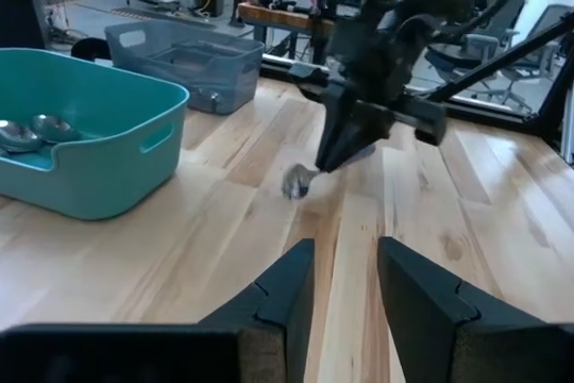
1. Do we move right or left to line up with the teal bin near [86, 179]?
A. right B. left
B
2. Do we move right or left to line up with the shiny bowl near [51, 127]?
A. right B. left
B
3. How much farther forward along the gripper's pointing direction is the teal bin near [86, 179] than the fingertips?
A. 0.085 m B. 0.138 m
B
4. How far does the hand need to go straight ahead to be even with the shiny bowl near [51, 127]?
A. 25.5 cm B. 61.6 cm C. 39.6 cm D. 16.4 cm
A
